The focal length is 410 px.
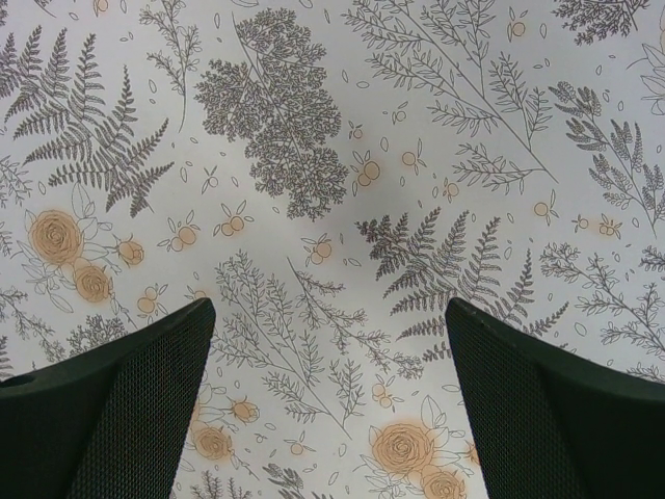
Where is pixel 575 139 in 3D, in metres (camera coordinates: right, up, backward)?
(0.146, 0.069, -0.244)

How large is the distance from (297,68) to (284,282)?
0.137 meters

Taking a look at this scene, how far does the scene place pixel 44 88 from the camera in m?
0.272

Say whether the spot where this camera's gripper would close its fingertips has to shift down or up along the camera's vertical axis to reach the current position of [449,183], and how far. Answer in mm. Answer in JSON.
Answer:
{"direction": "up", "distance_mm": 63}

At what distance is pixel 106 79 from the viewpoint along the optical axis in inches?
10.49

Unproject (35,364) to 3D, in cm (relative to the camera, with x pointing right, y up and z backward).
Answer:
(-22.7, -8.4, -30.8)

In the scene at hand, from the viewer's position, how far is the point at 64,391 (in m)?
0.068

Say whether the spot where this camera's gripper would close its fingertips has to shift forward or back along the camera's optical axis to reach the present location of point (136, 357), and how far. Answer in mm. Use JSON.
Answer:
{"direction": "back", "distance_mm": 57}

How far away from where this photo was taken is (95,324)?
0.976ft

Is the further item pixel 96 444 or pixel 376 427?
pixel 376 427

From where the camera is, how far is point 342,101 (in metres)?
0.254

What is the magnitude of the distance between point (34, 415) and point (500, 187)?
0.252 m

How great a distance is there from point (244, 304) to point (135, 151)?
0.126 m

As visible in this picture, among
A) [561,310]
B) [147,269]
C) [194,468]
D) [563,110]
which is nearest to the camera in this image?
[563,110]

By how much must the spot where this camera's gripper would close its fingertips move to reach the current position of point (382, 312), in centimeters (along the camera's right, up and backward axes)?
(3.5, -2.0, -12.5)

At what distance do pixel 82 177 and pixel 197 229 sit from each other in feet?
0.292

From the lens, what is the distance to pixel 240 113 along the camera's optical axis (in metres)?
0.261

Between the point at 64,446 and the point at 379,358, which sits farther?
the point at 379,358

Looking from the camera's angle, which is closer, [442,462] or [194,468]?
[442,462]

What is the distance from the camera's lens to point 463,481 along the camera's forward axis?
0.289 metres

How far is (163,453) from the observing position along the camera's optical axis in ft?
0.347

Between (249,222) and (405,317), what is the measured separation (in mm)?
122

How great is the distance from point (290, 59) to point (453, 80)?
0.101 meters

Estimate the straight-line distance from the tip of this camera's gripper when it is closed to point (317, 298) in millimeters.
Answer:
129

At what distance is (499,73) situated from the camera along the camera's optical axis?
0.795 feet

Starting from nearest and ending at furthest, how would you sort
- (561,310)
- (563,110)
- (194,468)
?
(563,110) < (561,310) < (194,468)

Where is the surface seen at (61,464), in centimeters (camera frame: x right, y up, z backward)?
(-4.5, -3.5, -6.7)
